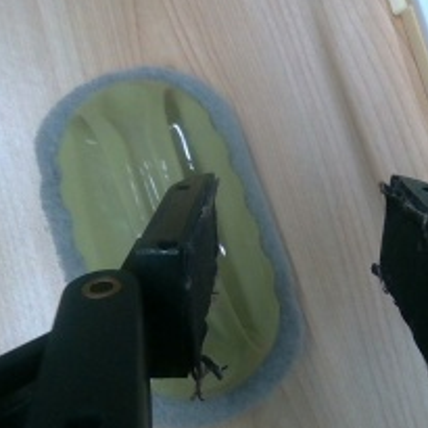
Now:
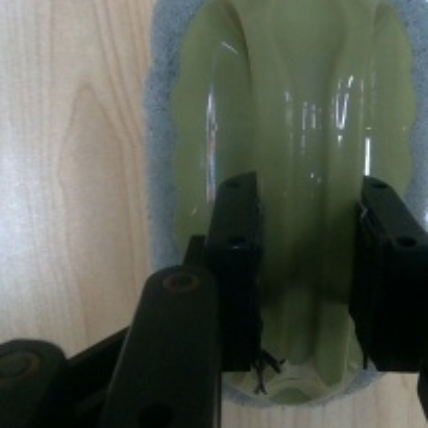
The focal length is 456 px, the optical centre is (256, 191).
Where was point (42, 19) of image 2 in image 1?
[132, 26]
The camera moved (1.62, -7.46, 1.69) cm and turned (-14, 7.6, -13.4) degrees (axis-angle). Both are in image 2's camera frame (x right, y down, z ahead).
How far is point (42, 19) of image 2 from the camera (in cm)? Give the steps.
In image 1: (132, 26)
Lens distortion: small
Without the rotation = (132, 26) rotated by (14, -7.6, 13.4) degrees = (106, -165)
Parallax in y = -165 − 19 = -184 px
Pixels from centre = -165 − 191 = -356 px
Depth = (focal length × move down − pixels from centre × move ahead) / parallax = (456 × (-7.46) − (-356) × 1.69) / (-184) = (-3401.76 − (-601.64)) / (-184) = -2800.12 / (-184) = 15.2 cm
